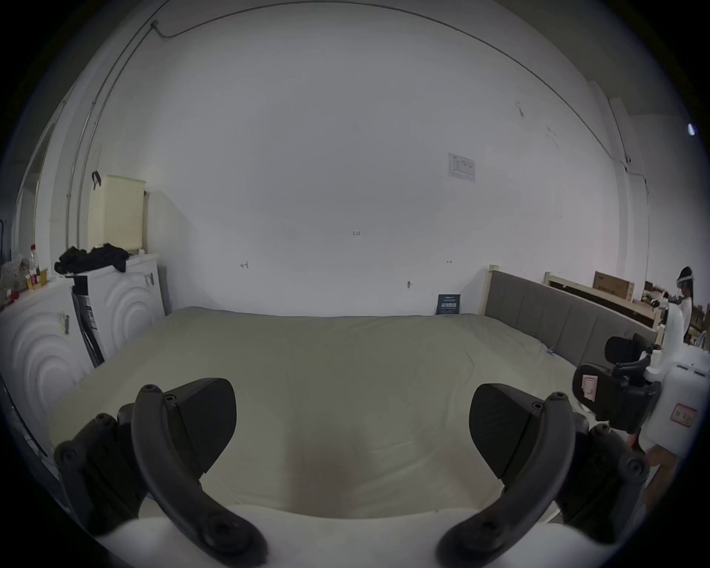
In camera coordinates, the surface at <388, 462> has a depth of 341 millimetres.
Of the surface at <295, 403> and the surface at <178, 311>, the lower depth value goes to the surface at <295, 403>.
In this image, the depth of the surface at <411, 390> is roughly 581 millimetres.
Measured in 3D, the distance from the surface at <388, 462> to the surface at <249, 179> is 1357 millimetres.
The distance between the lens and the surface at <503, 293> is 1095 millimetres.
